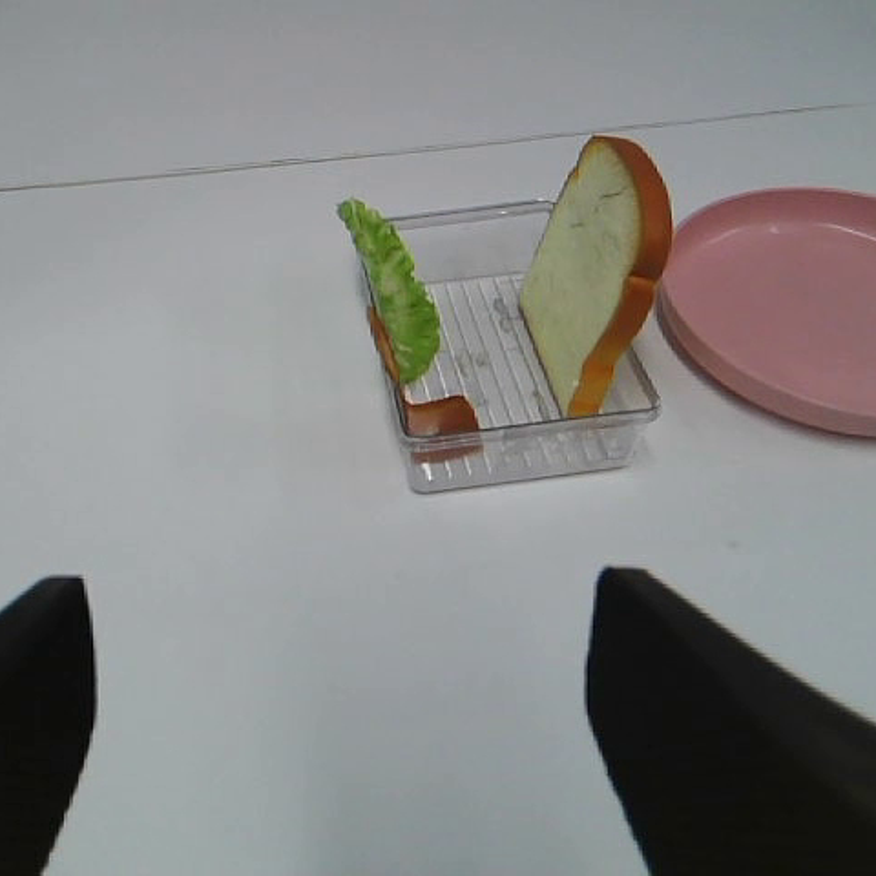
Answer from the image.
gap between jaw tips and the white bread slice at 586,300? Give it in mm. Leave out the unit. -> 397
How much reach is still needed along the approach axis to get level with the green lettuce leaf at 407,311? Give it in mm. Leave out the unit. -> 404
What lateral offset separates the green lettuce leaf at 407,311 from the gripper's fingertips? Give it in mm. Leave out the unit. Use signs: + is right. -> 47
